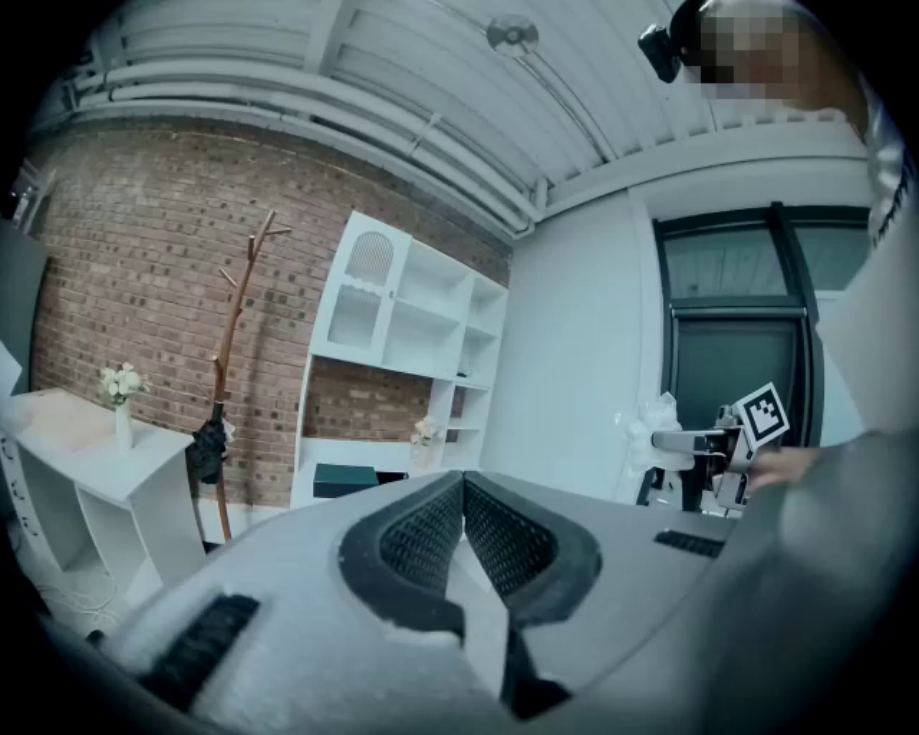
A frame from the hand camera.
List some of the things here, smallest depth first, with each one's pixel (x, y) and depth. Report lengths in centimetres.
- dark green box: [330, 481]; 64.6 cm
- white shelf cabinet: [391, 300]; 91.5 cm
- white flower vase: [421, 455]; 111.2 cm
- white desk: [382, 457]; 111.8 cm

